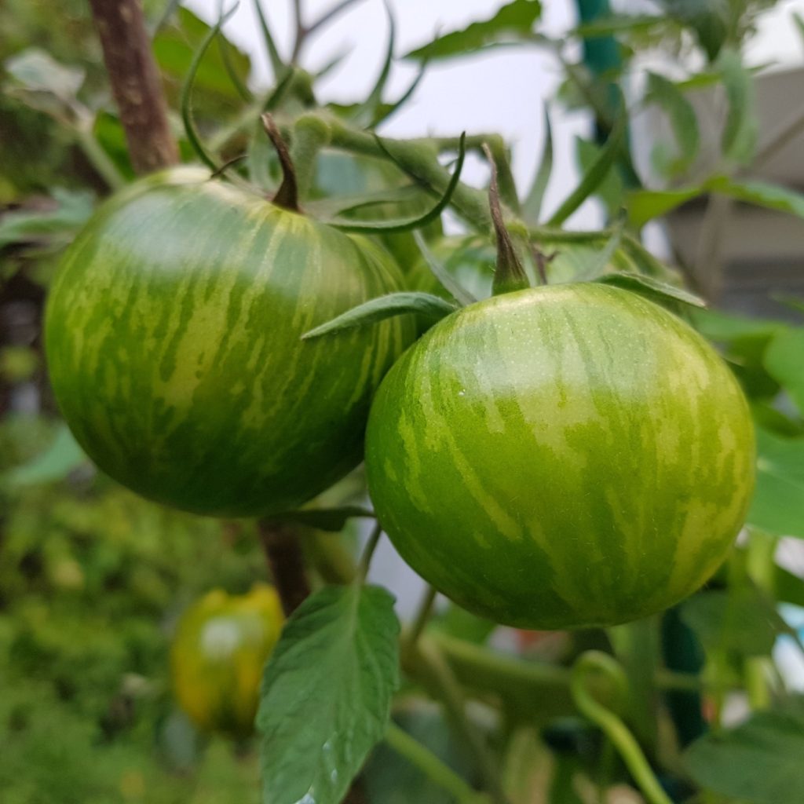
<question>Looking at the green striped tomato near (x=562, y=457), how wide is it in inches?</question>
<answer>2.3 in.</answer>
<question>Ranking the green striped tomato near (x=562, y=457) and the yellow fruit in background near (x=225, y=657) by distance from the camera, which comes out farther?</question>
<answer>The yellow fruit in background.</answer>
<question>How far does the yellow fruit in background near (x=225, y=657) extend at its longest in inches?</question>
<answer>1.8 in.</answer>
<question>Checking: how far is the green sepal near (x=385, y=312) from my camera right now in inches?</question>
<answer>6.9 in.</answer>
